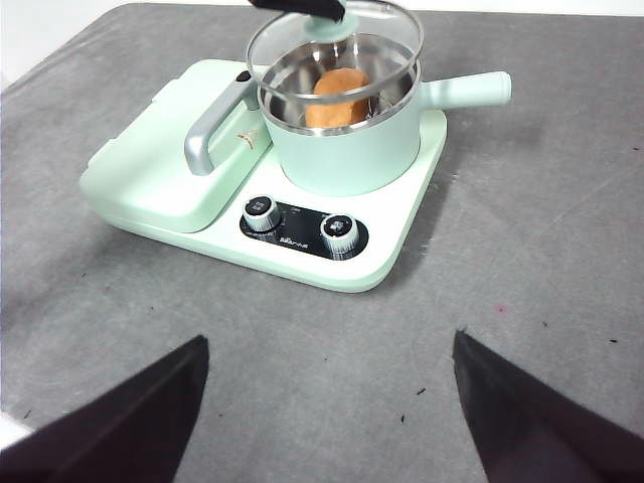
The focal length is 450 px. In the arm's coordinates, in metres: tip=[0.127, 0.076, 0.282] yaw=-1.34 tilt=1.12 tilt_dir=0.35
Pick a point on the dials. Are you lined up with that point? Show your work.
Dials: pixel (303, 224)
Spot straight below the gripper: below the image
Error right in the image ≈ -0.071 m
Error up in the image ≈ 0.244 m
Image right, in the arm's axes = (cos(yaw), sin(yaw)) = (cos(-1.34), sin(-1.34)) = (0.229, -0.973)
Image up, in the arm's axes = (-sin(yaw), cos(yaw)) = (0.973, 0.229)
Move = error right * image right + error up * image up = -0.071 * (0.229, -0.973) + 0.244 * (0.973, 0.229) = (0.221, 0.125) m
Target = tip + move = (0.127, 0.076) + (0.221, 0.125) = (0.348, 0.201) m
Distance to move = sqrt(0.221^2 + 0.125^2) = 0.254 m
Lined up (within 0.02 m)? 0.254 >= 0.02, so no
